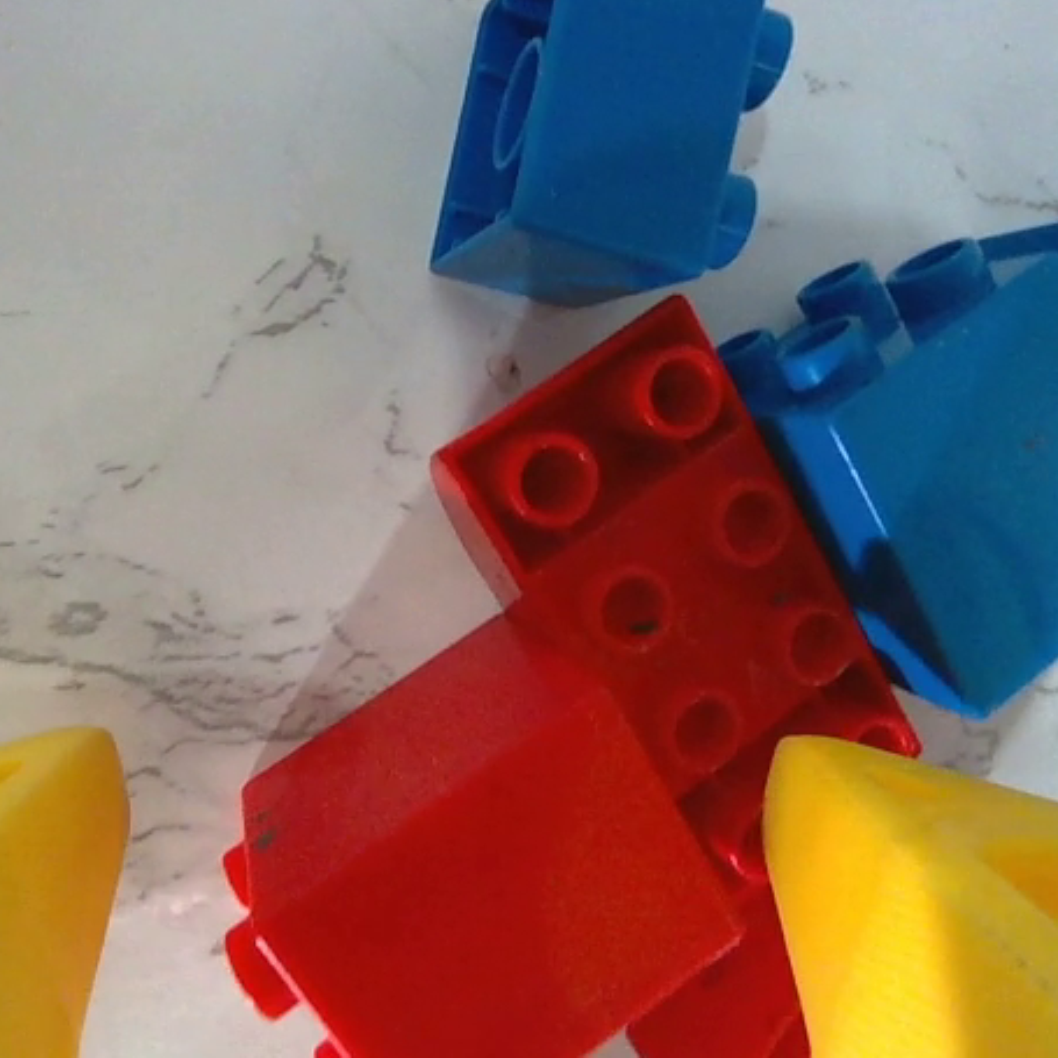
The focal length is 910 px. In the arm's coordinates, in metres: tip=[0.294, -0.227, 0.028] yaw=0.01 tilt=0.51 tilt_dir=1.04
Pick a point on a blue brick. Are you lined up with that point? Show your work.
Blue brick: at (622, 59)
Spot straight below the gripper: (445, 779)
Offset right in the image ≈ 0.011 m
Offset up in the image ≈ 0.069 m
Image right, in the arm's axes = (cos(yaw), sin(yaw)) = (cos(0.01), sin(0.01)) = (1.000, 0.010)
Image up, in the arm's axes = (-sin(yaw), cos(yaw)) = (-0.010, 1.000)
Move = offset right × image right + offset up × image up = 0.011 × (1.000, 0.010) + 0.069 × (-0.010, 1.000) = (0.010, 0.069) m
New position = tip + move = (0.294, -0.227) + (0.010, 0.069) = (0.304, -0.158) m
Length of the move = √(0.010² + 0.069²) = 0.070 m
Lined up (within 0.02 m)? 0.070 ≥ 0.02, so no
